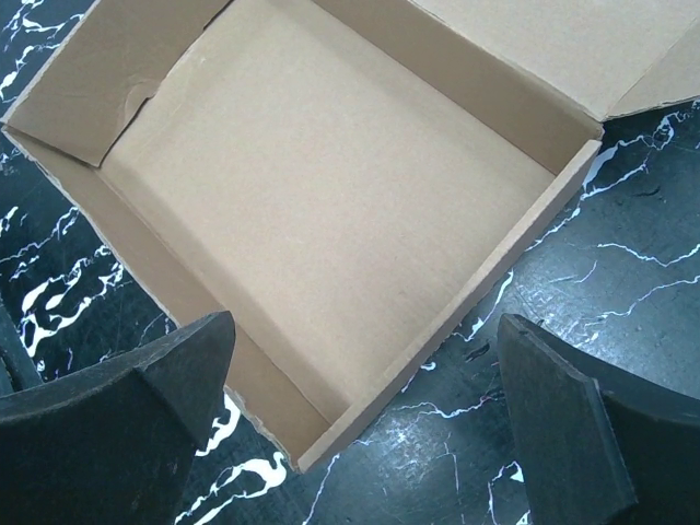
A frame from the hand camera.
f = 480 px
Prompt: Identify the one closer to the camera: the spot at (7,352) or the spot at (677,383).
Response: spot at (677,383)

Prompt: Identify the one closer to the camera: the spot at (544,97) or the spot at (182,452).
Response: spot at (182,452)

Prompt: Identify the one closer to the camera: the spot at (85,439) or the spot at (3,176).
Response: spot at (85,439)

